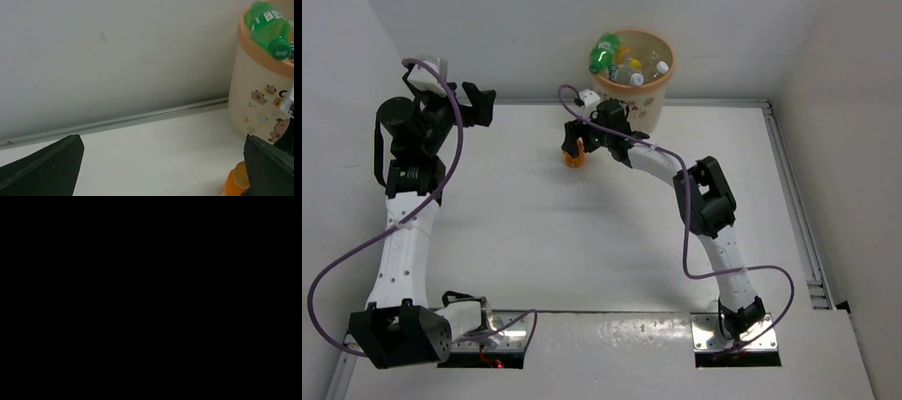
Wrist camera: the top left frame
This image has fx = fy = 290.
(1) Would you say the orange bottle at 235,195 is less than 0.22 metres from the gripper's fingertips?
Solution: No.
